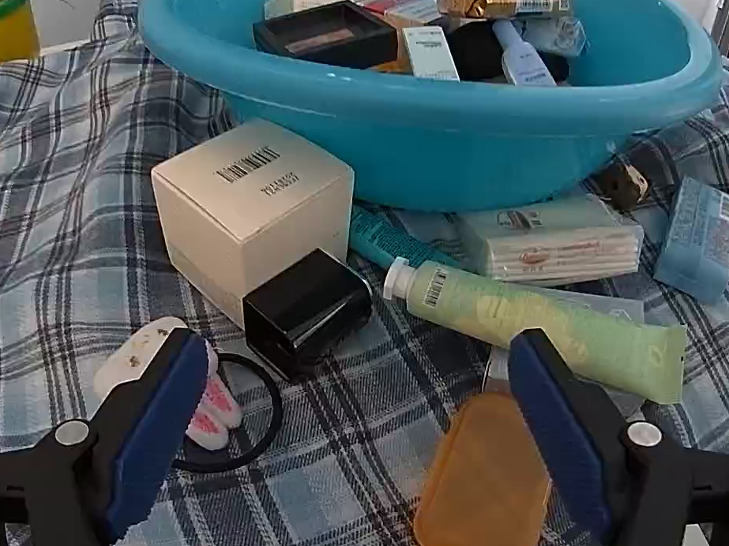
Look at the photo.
> Suppose wrapping paper unrolled sideways across the frame reached the blue wipes pack @ (696, 238) first and the orange soap bar second. Which edge, left or right, did it start at?
right
> The tissue pack @ (554, 238) would linger in the frame longest under a pan in which direction, right or left?
right
> A point further along the ray from the pink-white clip past the tissue pack @ (554, 238) lies on which side of the tissue pack @ (554, 238), right or left?
right
> Would turning the camera to the left make the pink-white clip drift toward the edge of the frame?
no
> Which way should a wrist camera swing, right or left, to re-center its view from the orange soap bar to the blue wipes pack @ (696, 238)?
right
